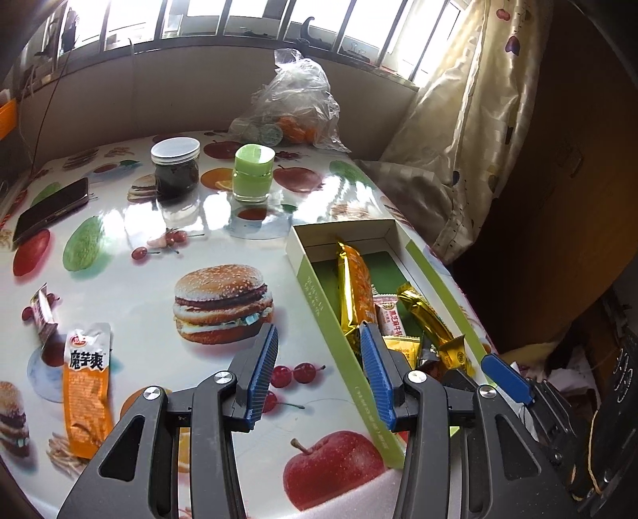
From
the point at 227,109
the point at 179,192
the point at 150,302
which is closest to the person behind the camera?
the point at 150,302

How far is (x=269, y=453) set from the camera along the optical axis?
141 mm

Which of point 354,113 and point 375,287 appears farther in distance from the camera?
point 354,113

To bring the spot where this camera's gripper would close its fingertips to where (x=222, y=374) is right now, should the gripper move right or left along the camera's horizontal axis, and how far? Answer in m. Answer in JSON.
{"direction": "left", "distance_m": 0.033}

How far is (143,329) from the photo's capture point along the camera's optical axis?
0.170 meters

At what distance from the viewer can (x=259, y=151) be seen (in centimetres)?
28.3

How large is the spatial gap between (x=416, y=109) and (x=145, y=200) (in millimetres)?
720

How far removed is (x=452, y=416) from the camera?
0.062 m

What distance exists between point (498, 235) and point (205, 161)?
3.151 feet

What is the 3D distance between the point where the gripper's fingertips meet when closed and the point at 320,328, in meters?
0.092

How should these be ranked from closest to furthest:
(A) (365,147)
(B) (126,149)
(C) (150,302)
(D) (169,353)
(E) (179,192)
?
(D) (169,353)
(C) (150,302)
(E) (179,192)
(B) (126,149)
(A) (365,147)

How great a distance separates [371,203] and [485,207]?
1.407 ft

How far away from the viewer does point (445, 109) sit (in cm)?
54.8

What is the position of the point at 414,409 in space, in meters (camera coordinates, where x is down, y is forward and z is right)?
(0.046, 0.065, 0.032)

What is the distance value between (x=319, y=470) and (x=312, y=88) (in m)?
0.520

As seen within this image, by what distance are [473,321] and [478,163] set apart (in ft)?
1.578

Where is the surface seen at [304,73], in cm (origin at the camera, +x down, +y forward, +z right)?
(-34.4, 33.3, -2.3)

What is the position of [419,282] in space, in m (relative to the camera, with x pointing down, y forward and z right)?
(0.018, 0.286, 0.127)

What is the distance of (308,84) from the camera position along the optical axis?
34.9cm

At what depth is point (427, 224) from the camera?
2.032 feet

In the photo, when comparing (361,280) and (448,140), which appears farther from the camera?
(448,140)

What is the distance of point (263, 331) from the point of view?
109 millimetres

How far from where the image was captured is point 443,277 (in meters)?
0.316

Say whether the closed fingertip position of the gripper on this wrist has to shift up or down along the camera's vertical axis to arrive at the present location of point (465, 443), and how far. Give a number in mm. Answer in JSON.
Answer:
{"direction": "down", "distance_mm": 24}

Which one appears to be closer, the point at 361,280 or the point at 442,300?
the point at 361,280

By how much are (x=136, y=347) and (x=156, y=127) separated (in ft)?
1.614

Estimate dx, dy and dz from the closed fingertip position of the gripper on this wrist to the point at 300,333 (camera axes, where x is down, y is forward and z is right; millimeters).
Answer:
(23, 83, -14)
